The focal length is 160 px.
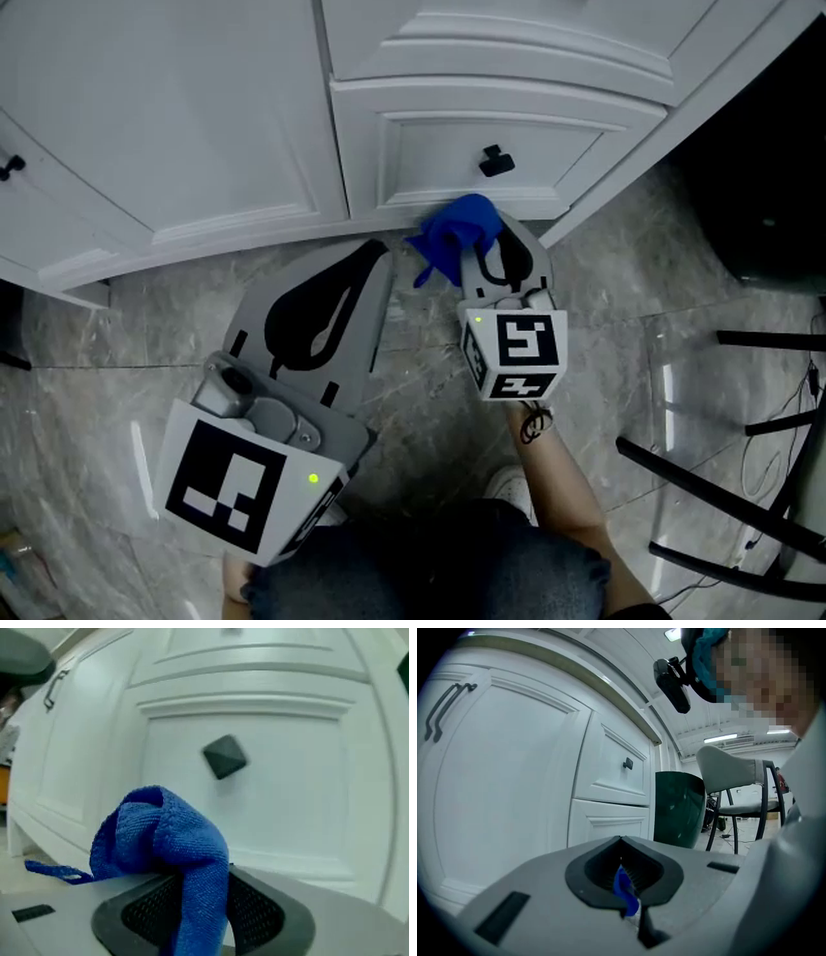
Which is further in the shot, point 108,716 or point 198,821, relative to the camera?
point 108,716

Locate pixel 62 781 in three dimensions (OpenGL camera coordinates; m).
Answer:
(-0.247, 0.017, -0.217)

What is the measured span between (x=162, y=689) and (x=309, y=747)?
0.164 m

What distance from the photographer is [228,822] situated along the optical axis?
0.131 metres

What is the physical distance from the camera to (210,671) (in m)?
0.144

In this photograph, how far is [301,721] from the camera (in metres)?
0.116

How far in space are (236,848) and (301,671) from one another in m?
0.182

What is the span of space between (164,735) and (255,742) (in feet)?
0.302

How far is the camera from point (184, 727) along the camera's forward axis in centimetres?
15.0

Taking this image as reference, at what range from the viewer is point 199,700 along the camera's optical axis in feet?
0.460

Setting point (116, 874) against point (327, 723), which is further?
point (327, 723)

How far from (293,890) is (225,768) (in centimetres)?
8.8

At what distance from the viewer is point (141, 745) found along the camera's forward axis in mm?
161

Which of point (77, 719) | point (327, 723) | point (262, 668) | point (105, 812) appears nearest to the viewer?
point (327, 723)

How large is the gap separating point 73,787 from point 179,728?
19.1cm

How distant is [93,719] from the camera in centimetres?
20.0

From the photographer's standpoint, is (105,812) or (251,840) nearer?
(251,840)

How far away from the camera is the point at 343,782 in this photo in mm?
102

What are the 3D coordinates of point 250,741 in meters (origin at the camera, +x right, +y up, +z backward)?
(0.040, 0.044, -0.130)

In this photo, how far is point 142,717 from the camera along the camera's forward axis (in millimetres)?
162

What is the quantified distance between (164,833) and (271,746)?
109 mm

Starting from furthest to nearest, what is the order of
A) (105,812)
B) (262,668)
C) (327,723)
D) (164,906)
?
1. (105,812)
2. (262,668)
3. (327,723)
4. (164,906)

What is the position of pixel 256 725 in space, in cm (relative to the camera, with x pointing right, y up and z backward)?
(4.7, 5.9, -12.9)
